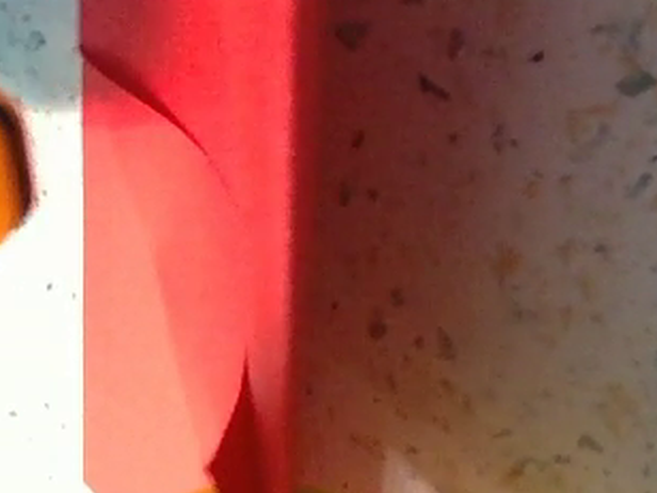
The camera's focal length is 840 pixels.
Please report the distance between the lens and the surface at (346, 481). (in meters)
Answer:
0.114
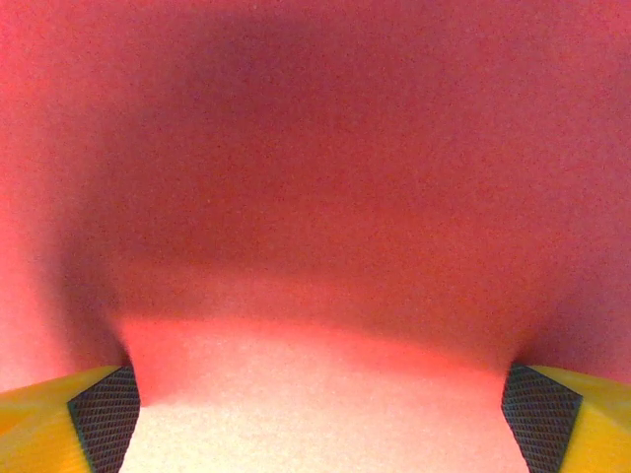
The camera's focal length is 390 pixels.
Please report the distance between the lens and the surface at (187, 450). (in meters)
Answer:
0.099
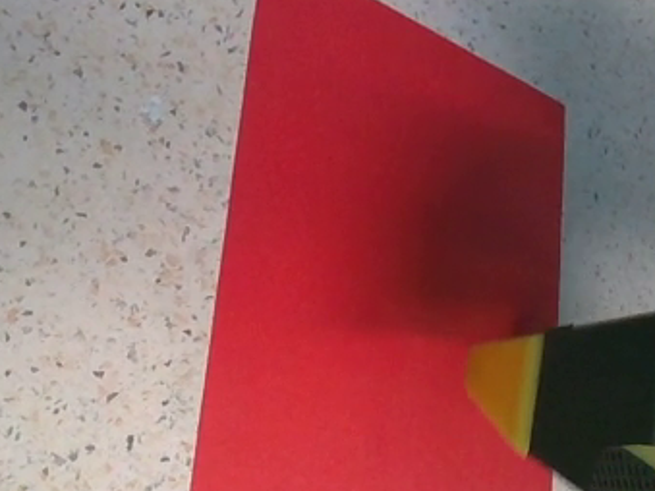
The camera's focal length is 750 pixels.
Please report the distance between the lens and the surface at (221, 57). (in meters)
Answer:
0.239
